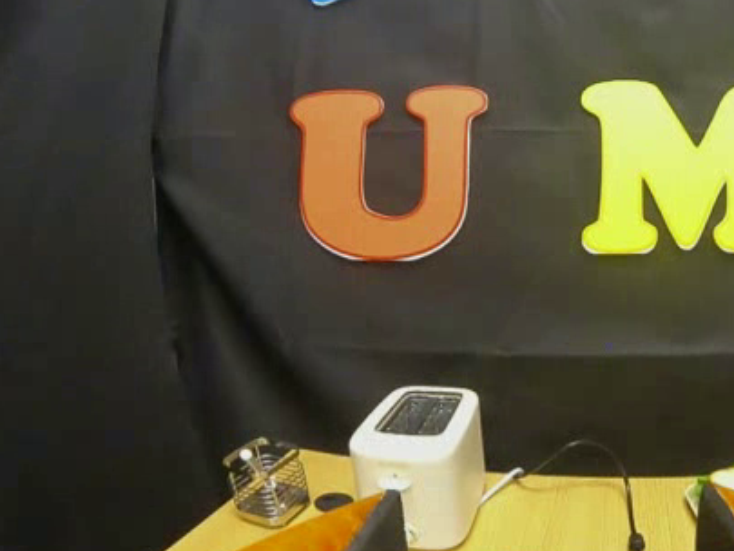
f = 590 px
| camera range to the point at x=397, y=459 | 58.8 cm |
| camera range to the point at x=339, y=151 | 91.1 cm |
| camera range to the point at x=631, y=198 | 77.6 cm |
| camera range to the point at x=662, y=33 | 72.6 cm |
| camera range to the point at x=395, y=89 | 88.0 cm |
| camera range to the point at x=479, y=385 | 86.8 cm |
